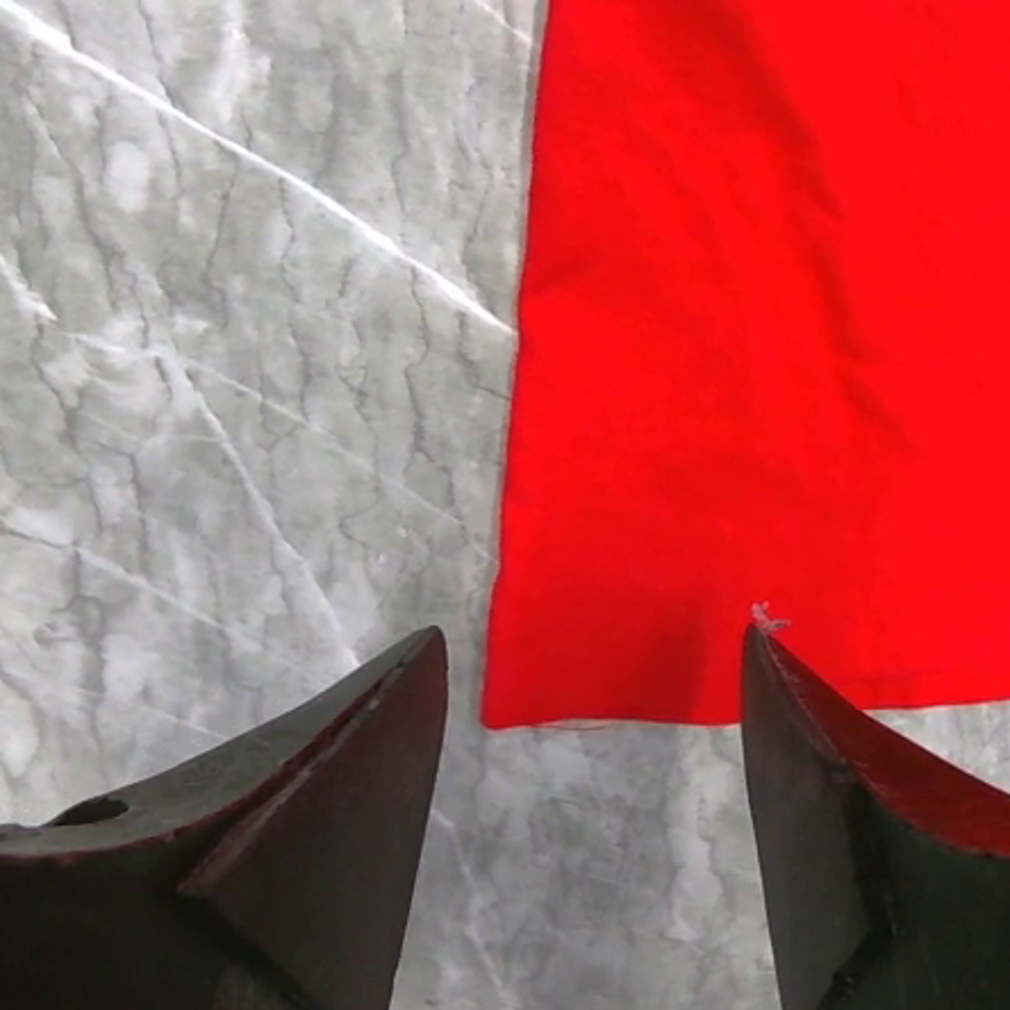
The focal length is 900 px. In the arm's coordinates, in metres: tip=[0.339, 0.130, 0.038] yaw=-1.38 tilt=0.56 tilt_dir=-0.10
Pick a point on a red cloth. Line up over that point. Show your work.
Red cloth: pixel (929, 301)
Where the gripper would land: (570, 592)
Gap right in the image: about 0.067 m
Gap up in the image: about 0.053 m
Image right, in the arm's axes = (cos(yaw), sin(yaw)) = (cos(-1.38), sin(-1.38)) = (0.190, -0.982)
Image up, in the arm's axes = (-sin(yaw), cos(yaw)) = (0.982, 0.190)
Move = gap right * image right + gap up * image up = 0.067 * (0.190, -0.982) + 0.053 * (0.982, 0.190) = (0.065, -0.056) m
Target = tip + move = (0.339, 0.130) + (0.065, -0.056) = (0.404, 0.074) m
Length of the move = sqrt(0.065^2 + (-0.056)^2) = 0.086 m
Lined up before moving (within 0.02 m)? 0.086 >= 0.02, so no
